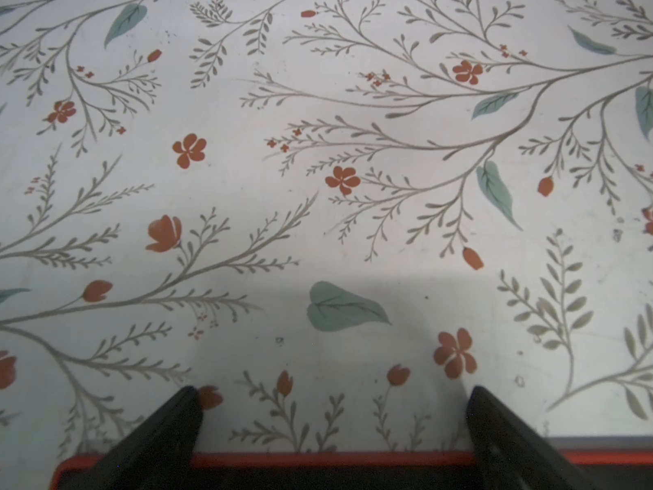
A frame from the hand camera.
distance camera the point at column 548, row 319
[a] 68 millimetres
[b] 105 millimetres
[c] 163 millimetres
[d] 43 millimetres
[b]
Hey, which is nearer the camera, the point at column 165, row 302 or the point at column 407, row 98?
[a] the point at column 407, row 98
[b] the point at column 165, row 302
[b]
Camera distance of the point at column 31, row 414?
[a] 210 millimetres
[b] 945 millimetres
[c] 446 millimetres
[d] 99 millimetres
[d]
distance from camera to the point at column 643, row 281?
[a] 178 millimetres
[b] 291 millimetres
[c] 109 millimetres
[c]
